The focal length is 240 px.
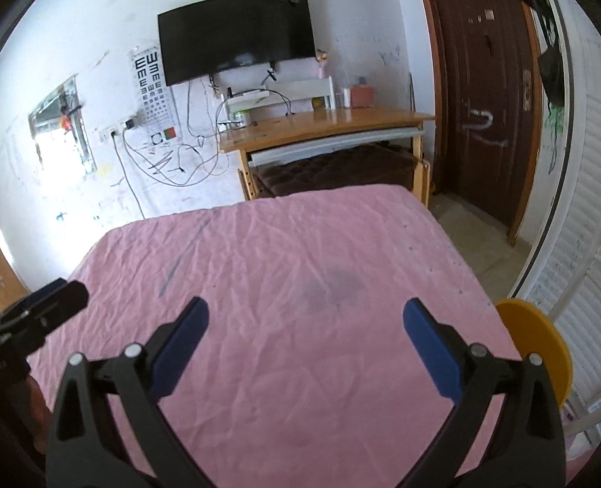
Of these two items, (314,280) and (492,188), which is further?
(492,188)

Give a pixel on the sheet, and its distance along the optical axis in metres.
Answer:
[302,244], 0.259 metres

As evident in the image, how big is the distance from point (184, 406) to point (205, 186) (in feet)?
5.240

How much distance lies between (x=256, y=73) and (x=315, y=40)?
47.7 centimetres

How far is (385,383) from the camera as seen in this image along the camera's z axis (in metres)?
0.127

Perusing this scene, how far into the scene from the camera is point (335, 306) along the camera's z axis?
18.5cm

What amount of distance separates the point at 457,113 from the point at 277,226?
6.005 feet

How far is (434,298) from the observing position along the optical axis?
0.171m

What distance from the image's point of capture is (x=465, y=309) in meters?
0.155

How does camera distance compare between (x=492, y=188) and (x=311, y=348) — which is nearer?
(x=311, y=348)

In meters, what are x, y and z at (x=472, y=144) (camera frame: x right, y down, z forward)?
(1.256, -0.717, 1.288)

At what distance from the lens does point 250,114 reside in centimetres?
134.9

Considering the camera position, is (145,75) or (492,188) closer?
(145,75)

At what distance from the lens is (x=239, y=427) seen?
0.369ft

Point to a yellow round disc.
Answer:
(534, 348)

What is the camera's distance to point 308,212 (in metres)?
0.309

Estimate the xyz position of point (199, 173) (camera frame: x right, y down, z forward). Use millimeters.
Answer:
(-682, -471, 1457)

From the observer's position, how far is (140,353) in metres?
0.063

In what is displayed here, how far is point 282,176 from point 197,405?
115.9 centimetres
